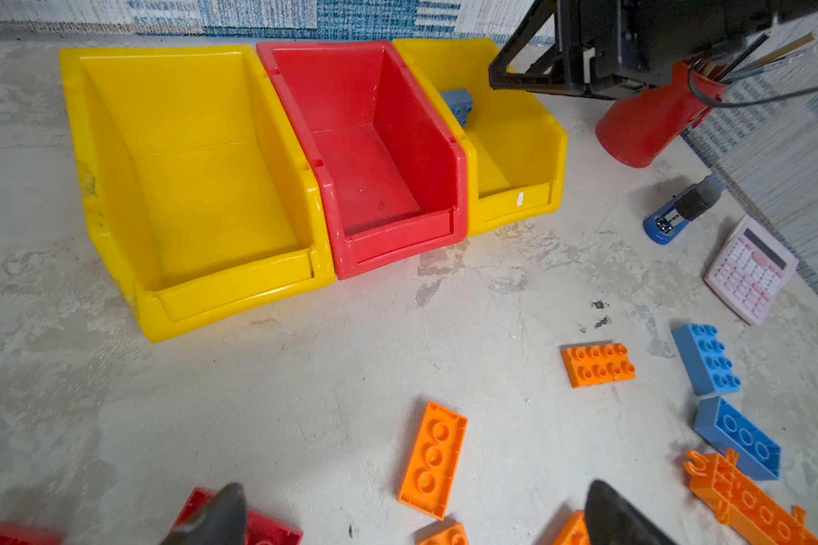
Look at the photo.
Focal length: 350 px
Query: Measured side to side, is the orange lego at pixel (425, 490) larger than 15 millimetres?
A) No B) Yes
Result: B) Yes
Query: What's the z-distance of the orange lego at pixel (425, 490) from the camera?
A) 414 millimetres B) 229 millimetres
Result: B) 229 millimetres
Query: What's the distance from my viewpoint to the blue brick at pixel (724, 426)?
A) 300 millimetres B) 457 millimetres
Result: A) 300 millimetres
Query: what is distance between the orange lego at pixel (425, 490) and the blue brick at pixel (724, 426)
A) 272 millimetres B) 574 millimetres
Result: A) 272 millimetres
